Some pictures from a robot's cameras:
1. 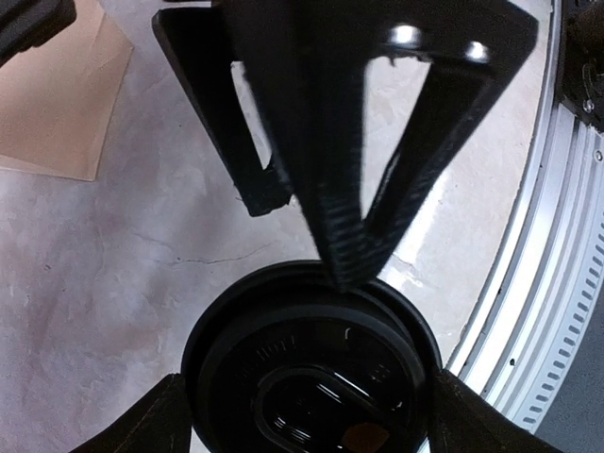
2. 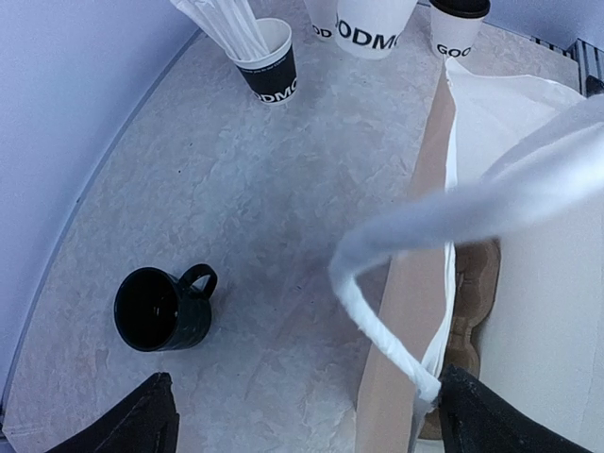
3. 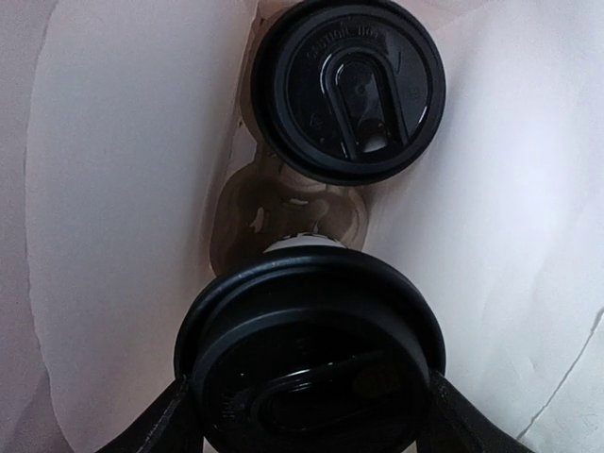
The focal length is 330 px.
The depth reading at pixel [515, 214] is 19.4 cm.
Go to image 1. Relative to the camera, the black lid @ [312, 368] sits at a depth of 8.7 cm.
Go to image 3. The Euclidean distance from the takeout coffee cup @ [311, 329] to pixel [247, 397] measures 2.6 cm.
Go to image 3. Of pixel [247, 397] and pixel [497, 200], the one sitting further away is pixel [497, 200].
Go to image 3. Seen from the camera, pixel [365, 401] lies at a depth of 7.9 cm.
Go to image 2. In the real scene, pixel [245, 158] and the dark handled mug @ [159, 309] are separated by 23.0 cm, point to point.
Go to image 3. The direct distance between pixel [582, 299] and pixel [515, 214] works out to 7.8 cm.
